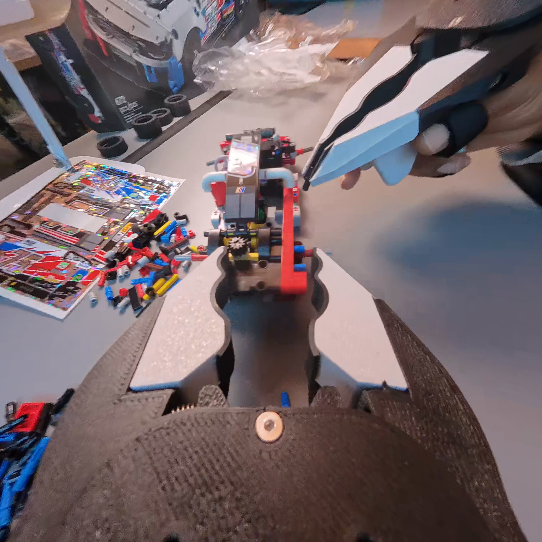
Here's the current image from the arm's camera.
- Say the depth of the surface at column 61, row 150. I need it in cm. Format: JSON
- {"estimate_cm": 29.9}
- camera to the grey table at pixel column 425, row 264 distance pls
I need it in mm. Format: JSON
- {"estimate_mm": 192}
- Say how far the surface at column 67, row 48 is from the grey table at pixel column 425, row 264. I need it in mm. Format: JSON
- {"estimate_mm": 533}
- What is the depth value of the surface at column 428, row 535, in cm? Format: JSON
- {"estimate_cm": 3.7}
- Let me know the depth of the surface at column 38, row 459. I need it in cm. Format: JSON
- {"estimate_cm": 13.4}
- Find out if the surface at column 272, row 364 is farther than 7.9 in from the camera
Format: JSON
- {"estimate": false}
